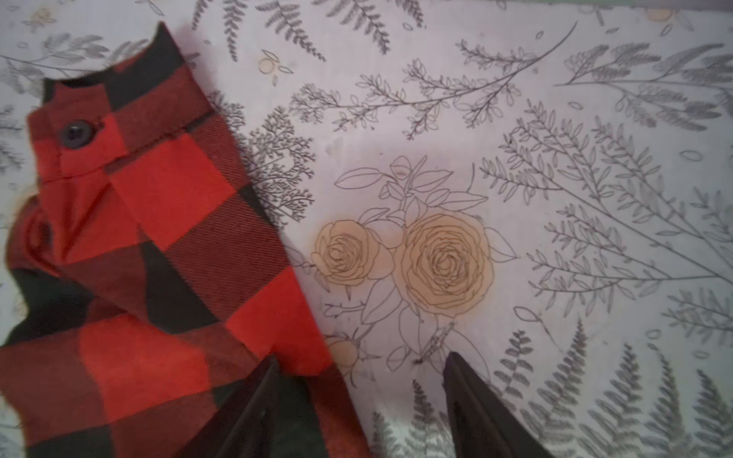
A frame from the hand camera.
Question: Looking at this photo, what's the depth of the spot at [181, 88]?
[a] 7.2 cm
[b] 11.5 cm
Answer: [b]

Question: Looking at this photo, what's the depth of the buttoned cuff located at [99, 131]?
[a] 11.3 cm
[b] 16.1 cm
Answer: [a]

Question: Looking at this photo, what's the depth of the spot at [95, 322]?
[a] 10.2 cm
[b] 31.4 cm
[c] 17.9 cm
Answer: [a]

Question: Looking at this photo, what's the depth of the spot at [288, 94]?
[a] 12.0 cm
[b] 6.6 cm
Answer: [a]

Question: Looking at this photo, what's the depth of the spot at [339, 27]?
[a] 17.7 cm
[b] 25.7 cm
[c] 12.2 cm
Answer: [c]

Question: Looking at this photo, what's the depth of the spot at [393, 380]?
[a] 6.6 cm
[b] 15.8 cm
[c] 4.3 cm
[d] 10.2 cm
Answer: [d]

Question: If you measured straight from the spot at [288, 94] to the spot at [339, 27] with a ruler, what would you get?
[a] 2.5 cm
[b] 3.9 cm
[c] 1.6 cm
Answer: [b]

Question: What distance is the spot at [159, 221] from the camera at?
[a] 17.7 cm
[b] 29.2 cm
[c] 10.8 cm
Answer: [c]

